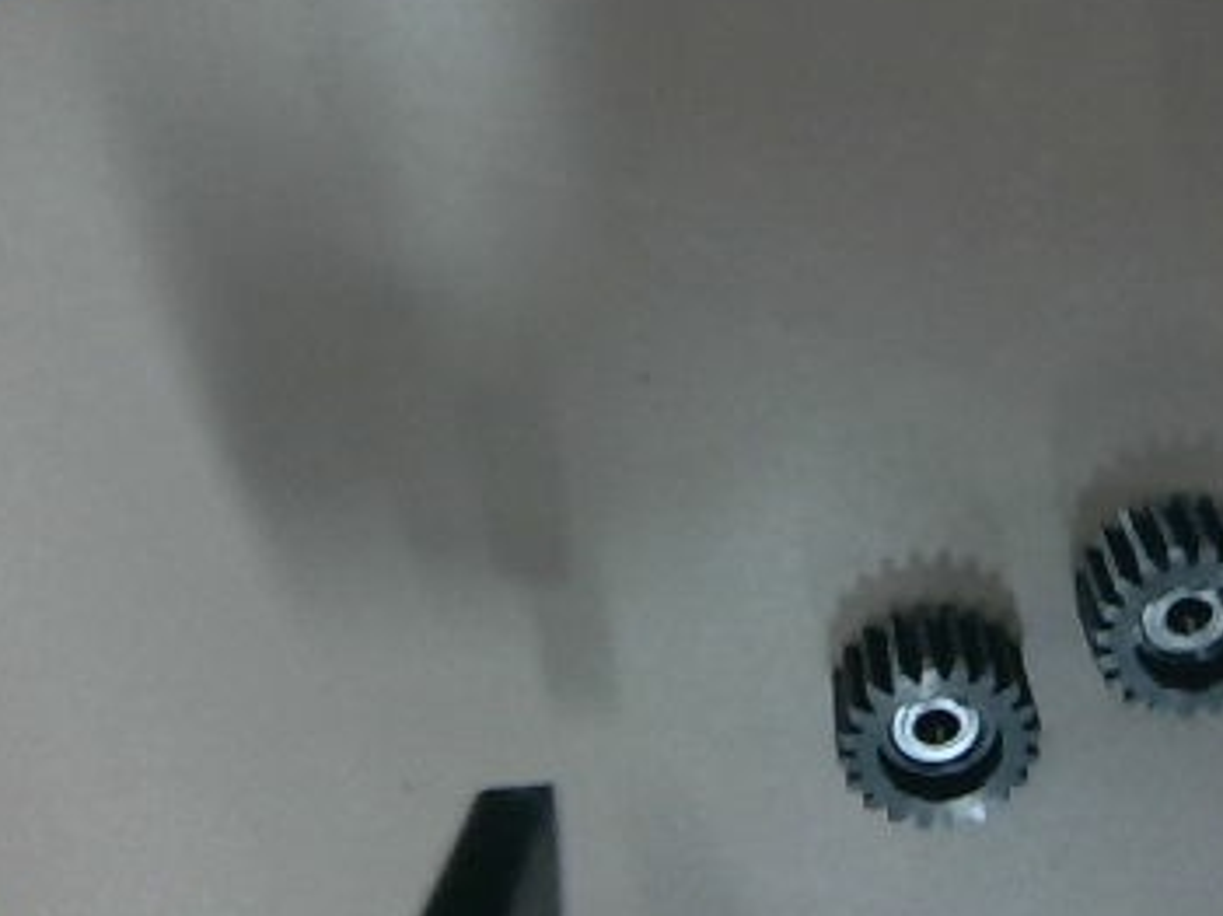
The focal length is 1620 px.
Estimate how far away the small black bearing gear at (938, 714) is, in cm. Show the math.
Real size ≈ 2.3 cm
Edge pixels: (938, 606), (938, 823)
Apparent size = 823 - 606 = 217 px
Depth = focal length · real size / apparent size = 1620 · 2.3 / 217 = 17.2 cm
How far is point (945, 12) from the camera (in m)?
0.15
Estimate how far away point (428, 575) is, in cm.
17.1
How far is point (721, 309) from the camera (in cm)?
16.2
